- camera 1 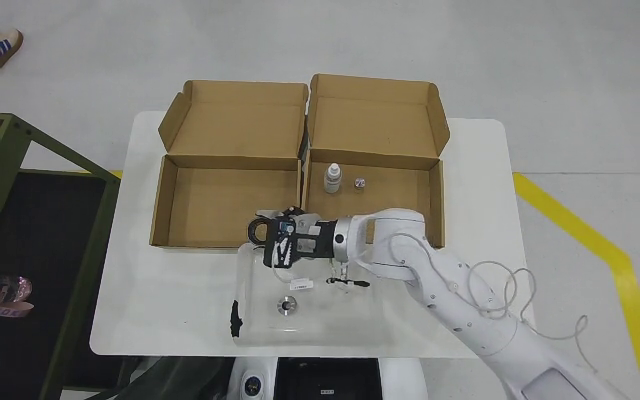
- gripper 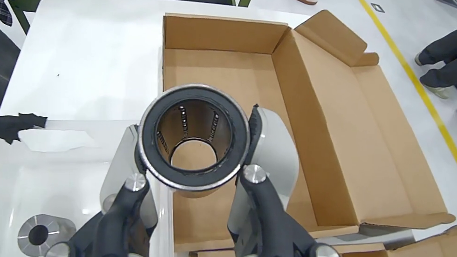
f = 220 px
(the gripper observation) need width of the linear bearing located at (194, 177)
53 millimetres
